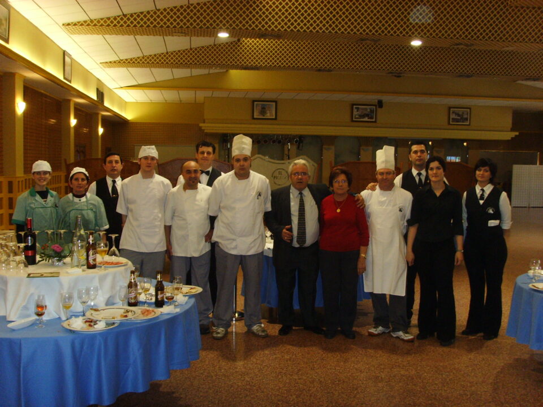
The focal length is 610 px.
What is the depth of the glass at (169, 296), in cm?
384.5
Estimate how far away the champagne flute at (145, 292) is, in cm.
364.6
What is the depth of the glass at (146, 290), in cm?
364.6
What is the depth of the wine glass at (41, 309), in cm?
339.5
